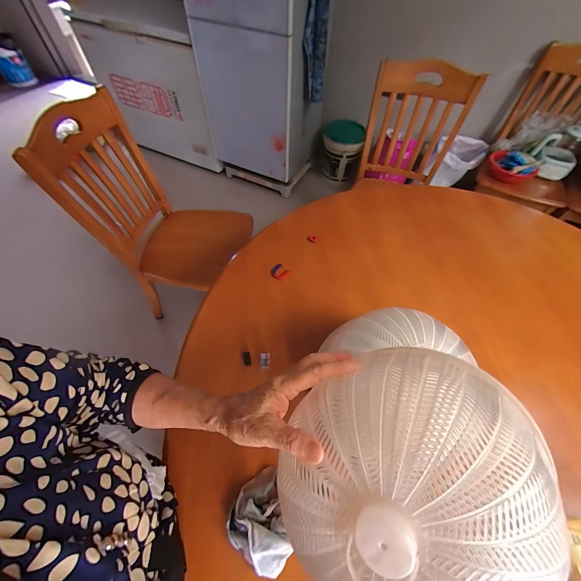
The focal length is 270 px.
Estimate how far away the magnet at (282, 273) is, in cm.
66.2
